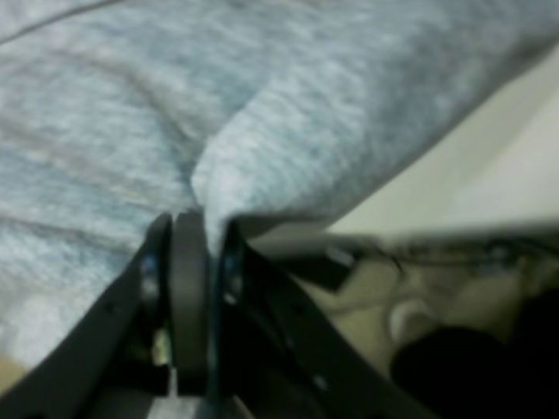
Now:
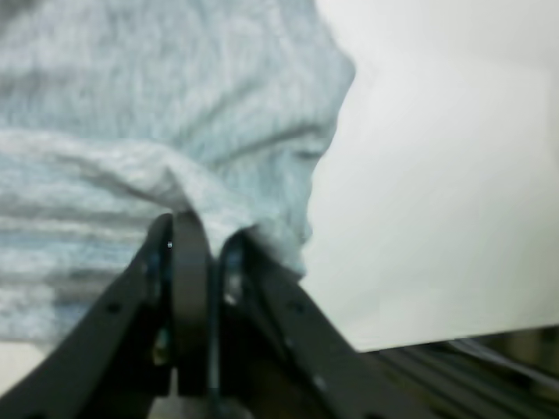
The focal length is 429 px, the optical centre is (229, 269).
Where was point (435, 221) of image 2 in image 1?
out of view
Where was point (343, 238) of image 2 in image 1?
out of view
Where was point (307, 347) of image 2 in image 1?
on the gripper
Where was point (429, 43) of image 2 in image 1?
out of view
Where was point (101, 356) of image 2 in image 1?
on the gripper
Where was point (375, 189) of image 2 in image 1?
out of view
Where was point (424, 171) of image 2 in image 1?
out of view
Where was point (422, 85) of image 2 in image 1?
out of view
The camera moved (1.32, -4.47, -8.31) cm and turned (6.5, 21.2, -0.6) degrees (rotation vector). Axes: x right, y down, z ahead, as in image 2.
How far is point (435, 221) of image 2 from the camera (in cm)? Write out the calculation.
In image 1: out of view, so can't triangulate
Depth ~ 22.4 cm
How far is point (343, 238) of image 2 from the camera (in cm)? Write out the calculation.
In image 1: out of view, so can't triangulate
Depth ~ 20.9 cm
